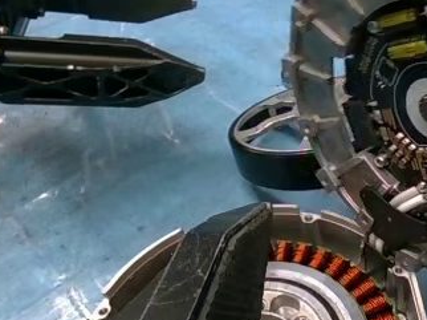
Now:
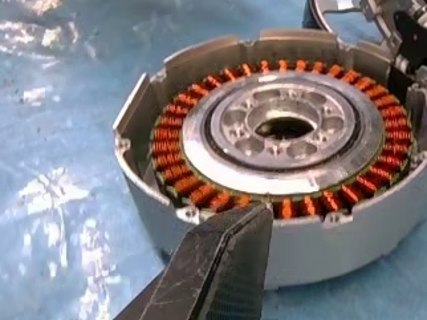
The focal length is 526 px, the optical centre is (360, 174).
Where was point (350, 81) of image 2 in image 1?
[321, 266]
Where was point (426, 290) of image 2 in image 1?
out of view
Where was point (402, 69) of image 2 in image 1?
[378, 248]
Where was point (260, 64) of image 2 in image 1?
hidden
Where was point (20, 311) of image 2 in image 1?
out of view
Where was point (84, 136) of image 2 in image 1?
out of view
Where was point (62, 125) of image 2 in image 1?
out of view
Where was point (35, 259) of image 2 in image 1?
out of view
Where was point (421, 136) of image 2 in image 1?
out of view
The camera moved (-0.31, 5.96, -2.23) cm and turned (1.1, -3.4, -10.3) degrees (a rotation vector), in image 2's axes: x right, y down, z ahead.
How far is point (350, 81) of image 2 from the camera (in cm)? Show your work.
Same point in image 1: (321, 266)
Lens distortion: small
With the camera's turn undone = (321, 266) rotated by (-1.1, 3.4, 10.3) degrees = (335, 270)
Shift in y = 270 - 81 = 189 px
Pixels from centre = 270 - 174 = 96 px
Depth = (focal length * move down - pixels from centre * move ahead) / shift = (526 * 5.96 - 96 * (-2.23)) / 189 = (3134.96 - (-214.08)) / 189 = 3349.04 / 189 = 17.7 cm
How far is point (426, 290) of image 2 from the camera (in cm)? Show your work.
Same point in image 1: out of view, so can't triangulate
Depth ≈ 15.0 cm
